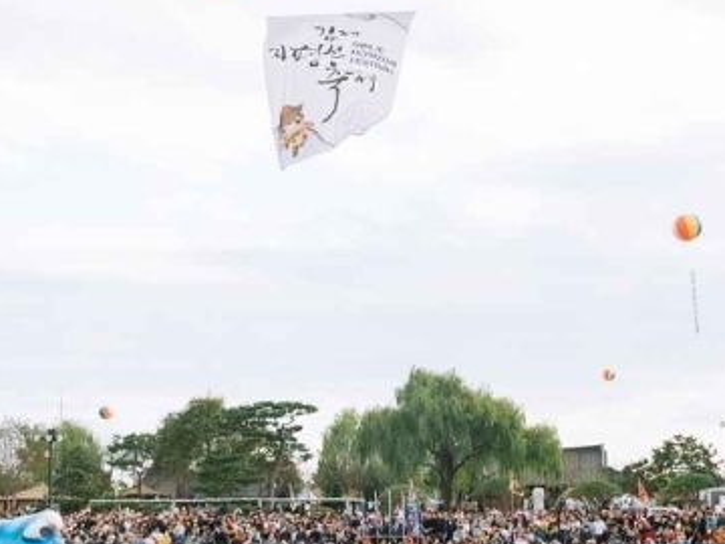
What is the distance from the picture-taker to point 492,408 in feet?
225

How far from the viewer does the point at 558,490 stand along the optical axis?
7359cm

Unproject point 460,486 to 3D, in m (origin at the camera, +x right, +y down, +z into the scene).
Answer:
(4.17, 9.26, 69.63)

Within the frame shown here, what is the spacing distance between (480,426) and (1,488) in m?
21.5

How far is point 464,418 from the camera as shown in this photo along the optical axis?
222 feet

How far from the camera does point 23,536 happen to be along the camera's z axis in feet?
45.4

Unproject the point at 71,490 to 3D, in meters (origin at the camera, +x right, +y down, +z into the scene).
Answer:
(-14.40, 10.78, 77.58)

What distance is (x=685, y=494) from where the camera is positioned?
243ft

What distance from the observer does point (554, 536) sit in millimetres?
43710

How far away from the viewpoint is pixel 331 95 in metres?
12.1

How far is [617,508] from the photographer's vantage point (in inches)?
2139

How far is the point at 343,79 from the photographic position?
39.7ft

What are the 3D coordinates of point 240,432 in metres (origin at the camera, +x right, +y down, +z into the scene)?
(-6.14, 7.97, 79.06)
